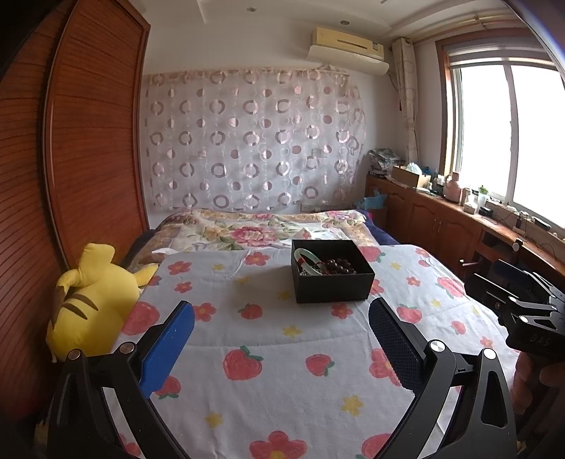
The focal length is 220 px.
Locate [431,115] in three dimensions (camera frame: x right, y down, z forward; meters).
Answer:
(1.502, -1.251, 1.532)

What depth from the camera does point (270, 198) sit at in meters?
2.230

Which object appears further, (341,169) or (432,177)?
(341,169)

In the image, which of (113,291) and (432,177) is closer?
(113,291)

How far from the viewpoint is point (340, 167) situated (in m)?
2.161

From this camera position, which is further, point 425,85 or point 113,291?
point 425,85

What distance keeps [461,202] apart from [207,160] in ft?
7.638

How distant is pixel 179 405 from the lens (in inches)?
6.67

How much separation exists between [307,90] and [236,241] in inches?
67.53

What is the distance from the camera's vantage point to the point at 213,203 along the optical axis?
7.044ft

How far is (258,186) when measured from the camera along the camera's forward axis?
7.070 ft

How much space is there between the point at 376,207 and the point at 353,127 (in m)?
0.895

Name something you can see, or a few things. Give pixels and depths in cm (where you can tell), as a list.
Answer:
- wooden wardrobe (92, 141)
- dark brown bead bracelet (339, 265)
- floral quilt (261, 230): 130.8 cm
- black open box (332, 287): 33.2 cm
- pale green bangle (308, 256)
- yellow plush toy (95, 307)

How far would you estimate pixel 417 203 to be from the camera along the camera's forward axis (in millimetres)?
1534

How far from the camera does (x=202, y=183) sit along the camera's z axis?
2.042 metres

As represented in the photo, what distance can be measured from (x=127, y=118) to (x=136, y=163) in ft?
0.939

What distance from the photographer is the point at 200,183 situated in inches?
80.16

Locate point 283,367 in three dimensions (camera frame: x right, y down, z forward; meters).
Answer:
(0.001, 0.157, 0.236)
